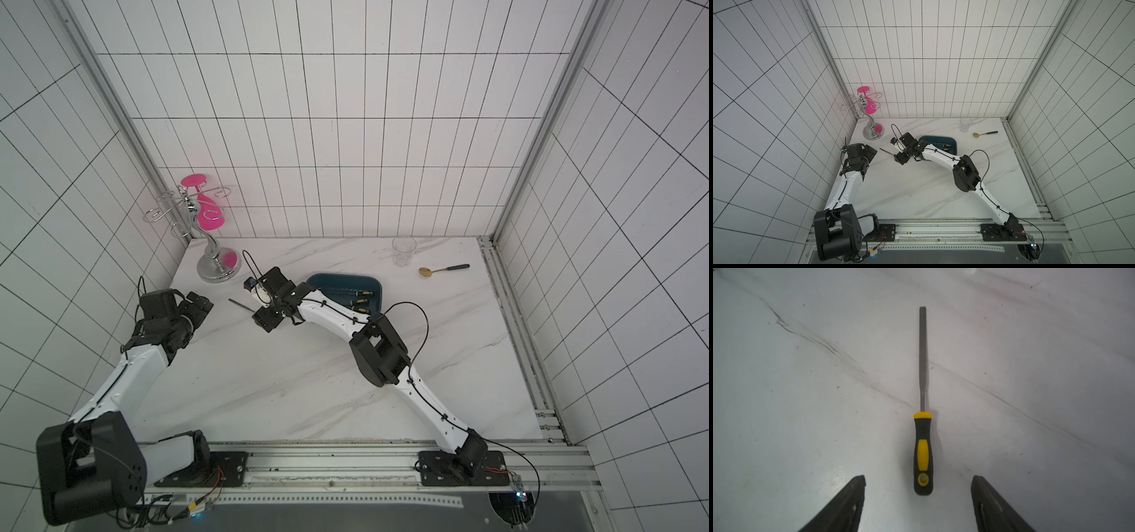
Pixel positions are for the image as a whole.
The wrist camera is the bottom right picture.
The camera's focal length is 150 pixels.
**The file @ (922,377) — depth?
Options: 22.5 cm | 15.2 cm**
15.2 cm

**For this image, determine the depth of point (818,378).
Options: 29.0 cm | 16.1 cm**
16.1 cm

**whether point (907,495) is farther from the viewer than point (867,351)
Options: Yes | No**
No

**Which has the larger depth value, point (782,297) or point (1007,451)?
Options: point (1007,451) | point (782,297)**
point (782,297)

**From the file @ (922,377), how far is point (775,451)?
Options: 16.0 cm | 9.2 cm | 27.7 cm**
16.0 cm

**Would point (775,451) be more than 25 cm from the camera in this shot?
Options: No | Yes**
No

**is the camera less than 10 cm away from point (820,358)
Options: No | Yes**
No

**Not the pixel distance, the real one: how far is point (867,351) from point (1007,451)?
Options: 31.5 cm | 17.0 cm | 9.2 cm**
17.0 cm

